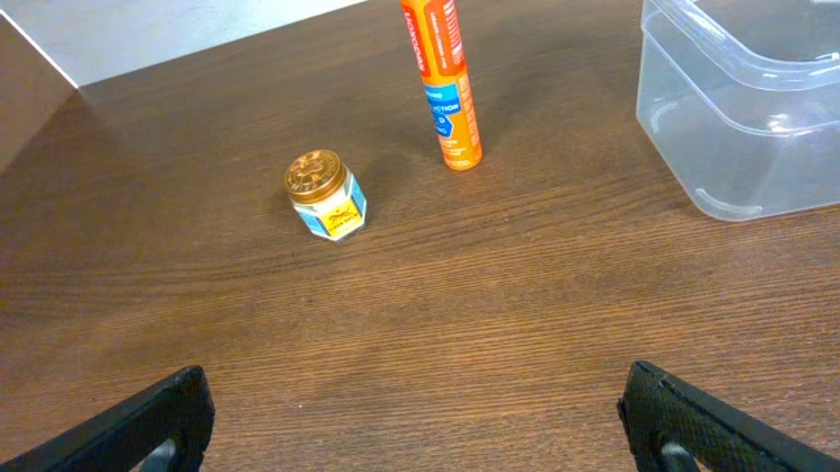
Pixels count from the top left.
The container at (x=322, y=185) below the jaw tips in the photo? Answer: no
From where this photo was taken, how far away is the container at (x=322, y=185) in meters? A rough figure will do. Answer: 0.26 m
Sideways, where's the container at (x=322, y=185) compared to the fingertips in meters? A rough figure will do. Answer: left by 0.06 m
